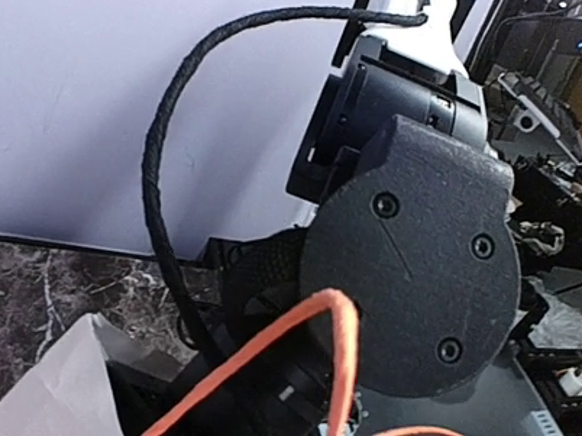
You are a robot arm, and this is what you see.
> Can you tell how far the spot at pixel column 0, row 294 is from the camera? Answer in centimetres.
51.6 cm
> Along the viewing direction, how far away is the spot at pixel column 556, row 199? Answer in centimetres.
313.2 cm
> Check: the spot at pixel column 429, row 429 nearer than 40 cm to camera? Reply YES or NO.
NO
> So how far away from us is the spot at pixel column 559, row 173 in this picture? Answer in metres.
3.404 m
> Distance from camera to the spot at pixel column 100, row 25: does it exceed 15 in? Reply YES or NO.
YES
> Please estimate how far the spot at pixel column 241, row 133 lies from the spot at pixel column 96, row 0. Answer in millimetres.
268 mm
